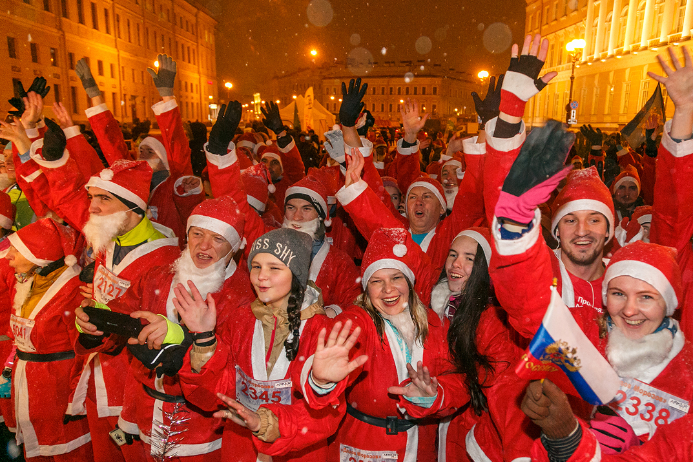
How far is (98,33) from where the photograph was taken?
3745 centimetres

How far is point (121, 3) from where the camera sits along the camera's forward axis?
134ft

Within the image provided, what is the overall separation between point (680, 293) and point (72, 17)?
4239cm

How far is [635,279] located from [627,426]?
2.21 feet

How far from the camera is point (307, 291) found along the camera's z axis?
2.75m

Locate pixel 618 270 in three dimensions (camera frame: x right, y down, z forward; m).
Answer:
(1.35, 0.20, 2.17)

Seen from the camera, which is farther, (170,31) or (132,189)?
(170,31)

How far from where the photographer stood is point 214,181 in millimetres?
3915

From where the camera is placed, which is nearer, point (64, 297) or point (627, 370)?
point (627, 370)

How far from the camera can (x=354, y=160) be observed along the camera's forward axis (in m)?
3.59

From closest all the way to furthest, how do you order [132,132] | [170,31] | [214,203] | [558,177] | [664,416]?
[558,177], [664,416], [214,203], [132,132], [170,31]

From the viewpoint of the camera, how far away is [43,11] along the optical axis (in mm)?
29951

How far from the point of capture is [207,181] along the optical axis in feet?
21.8

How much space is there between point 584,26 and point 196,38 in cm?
4706

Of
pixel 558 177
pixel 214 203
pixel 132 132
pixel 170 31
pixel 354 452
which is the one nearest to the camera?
pixel 558 177

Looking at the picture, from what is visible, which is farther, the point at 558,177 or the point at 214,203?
the point at 214,203

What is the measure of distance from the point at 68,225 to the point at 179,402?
2.11m

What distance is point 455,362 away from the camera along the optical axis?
258cm

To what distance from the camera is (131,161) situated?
364 centimetres

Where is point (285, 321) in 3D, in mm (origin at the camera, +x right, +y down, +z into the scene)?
(-354, 522, 2523)

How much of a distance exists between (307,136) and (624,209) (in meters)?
9.47

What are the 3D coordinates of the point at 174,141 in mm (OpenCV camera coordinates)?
(-2057, -1072, 5209)

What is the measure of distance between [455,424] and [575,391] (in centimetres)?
135
